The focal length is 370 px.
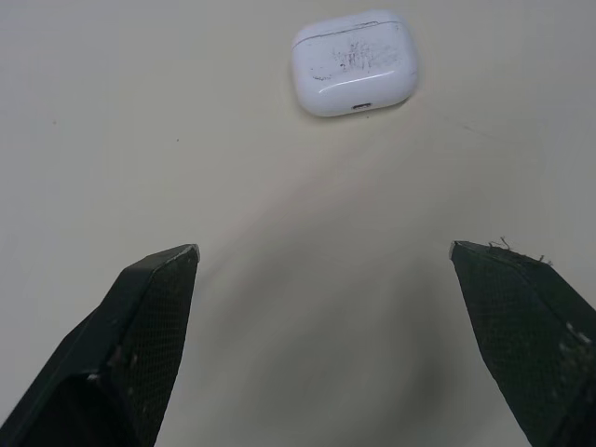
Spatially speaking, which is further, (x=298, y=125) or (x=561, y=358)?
(x=298, y=125)

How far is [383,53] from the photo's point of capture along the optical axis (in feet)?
0.461

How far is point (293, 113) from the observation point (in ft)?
0.531

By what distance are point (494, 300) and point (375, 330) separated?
0.154ft

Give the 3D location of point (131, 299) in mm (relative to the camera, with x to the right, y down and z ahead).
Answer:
(-30, 13, 65)

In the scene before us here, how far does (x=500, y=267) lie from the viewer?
76mm

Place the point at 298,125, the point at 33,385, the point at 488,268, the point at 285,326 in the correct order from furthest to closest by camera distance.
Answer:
the point at 298,125 > the point at 285,326 > the point at 488,268 > the point at 33,385

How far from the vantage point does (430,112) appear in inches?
6.04

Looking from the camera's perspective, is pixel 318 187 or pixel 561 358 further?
pixel 318 187

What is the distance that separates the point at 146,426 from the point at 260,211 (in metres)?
0.092

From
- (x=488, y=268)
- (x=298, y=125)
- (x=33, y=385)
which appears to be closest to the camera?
(x=33, y=385)

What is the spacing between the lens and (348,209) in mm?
143

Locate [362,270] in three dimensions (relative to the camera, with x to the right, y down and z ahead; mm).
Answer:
(22, 16, 131)

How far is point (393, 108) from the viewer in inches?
6.14

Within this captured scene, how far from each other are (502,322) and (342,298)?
0.058 meters

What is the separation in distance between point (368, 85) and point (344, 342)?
0.310 feet

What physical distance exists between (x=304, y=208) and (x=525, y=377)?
9.3cm

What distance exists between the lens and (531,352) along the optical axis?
6.8cm

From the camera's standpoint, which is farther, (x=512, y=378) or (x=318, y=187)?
(x=318, y=187)

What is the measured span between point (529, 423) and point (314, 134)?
0.401 ft

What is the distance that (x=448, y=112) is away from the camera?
0.153 m

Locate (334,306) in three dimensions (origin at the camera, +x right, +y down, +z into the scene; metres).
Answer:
(0.011, 0.028, 0.126)

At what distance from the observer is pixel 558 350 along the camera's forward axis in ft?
0.199
